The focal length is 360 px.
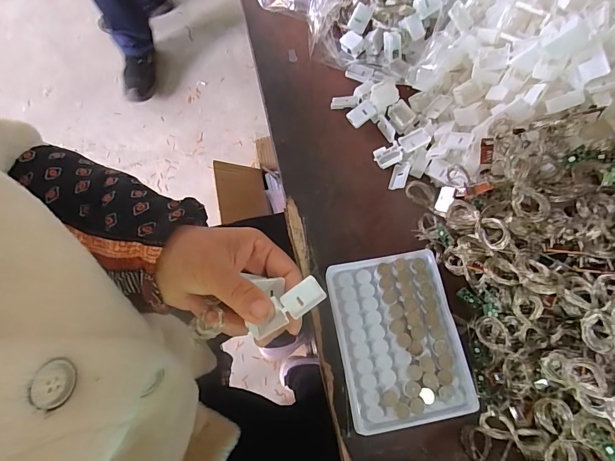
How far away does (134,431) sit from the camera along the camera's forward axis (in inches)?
10.99

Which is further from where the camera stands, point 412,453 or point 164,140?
point 164,140

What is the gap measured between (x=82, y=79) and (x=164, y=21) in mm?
367

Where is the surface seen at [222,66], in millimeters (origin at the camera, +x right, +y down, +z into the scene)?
(-302, -584, 1283)

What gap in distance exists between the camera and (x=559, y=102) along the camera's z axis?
0.931 ft

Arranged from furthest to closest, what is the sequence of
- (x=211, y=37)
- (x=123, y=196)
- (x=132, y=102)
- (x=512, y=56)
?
1. (x=211, y=37)
2. (x=132, y=102)
3. (x=512, y=56)
4. (x=123, y=196)

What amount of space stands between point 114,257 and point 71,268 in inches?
1.76

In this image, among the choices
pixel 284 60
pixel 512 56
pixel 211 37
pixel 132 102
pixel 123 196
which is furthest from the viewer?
pixel 211 37

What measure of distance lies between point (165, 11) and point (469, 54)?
54.42 inches

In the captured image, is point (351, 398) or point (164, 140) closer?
point (351, 398)

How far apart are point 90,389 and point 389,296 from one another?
0.712 feet

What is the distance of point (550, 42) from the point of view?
275 millimetres

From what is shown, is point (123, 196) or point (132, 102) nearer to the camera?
point (123, 196)

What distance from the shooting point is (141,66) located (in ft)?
3.841

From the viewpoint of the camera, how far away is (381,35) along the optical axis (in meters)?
0.394

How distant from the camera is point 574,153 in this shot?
0.866 feet

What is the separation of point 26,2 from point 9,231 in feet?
5.394

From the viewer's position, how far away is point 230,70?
1276mm

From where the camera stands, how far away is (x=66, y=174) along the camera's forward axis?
0.295 m

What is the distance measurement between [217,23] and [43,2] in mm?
638

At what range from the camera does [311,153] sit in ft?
1.220

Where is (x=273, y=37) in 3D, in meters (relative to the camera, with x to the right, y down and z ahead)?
(-0.039, -0.225, 0.420)

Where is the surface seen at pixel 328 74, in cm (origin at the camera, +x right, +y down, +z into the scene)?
(2.4, -17.2, 39.9)
